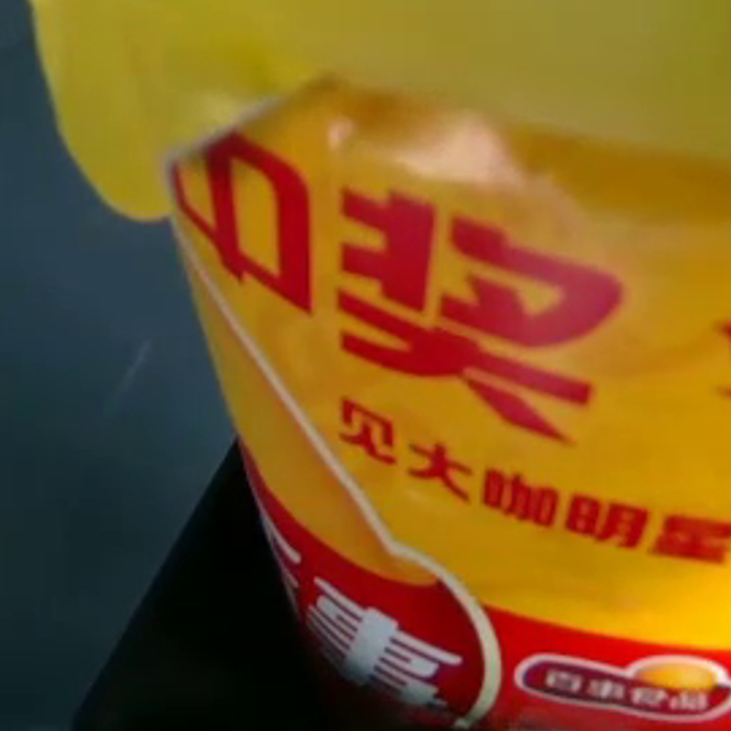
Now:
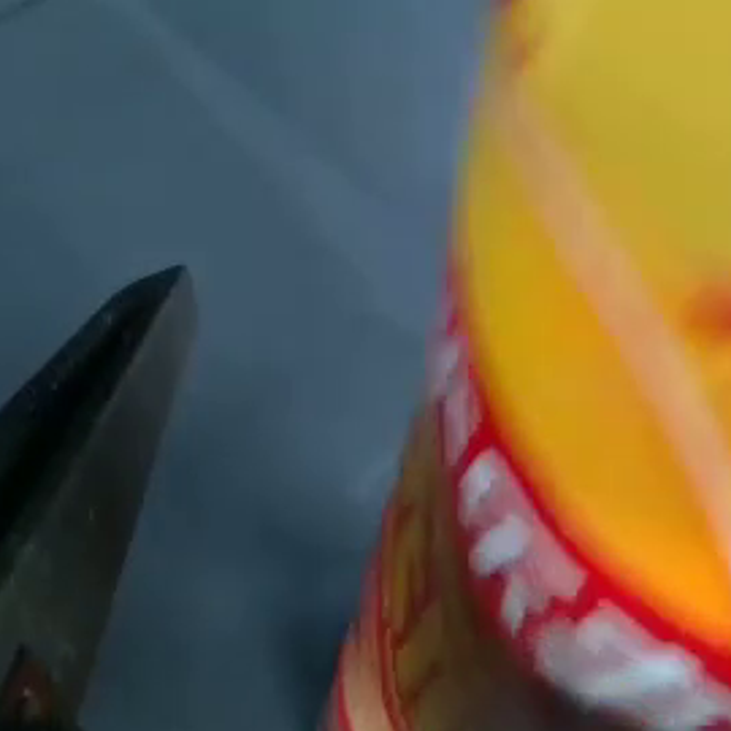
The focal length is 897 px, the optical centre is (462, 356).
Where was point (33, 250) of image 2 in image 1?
[24, 286]
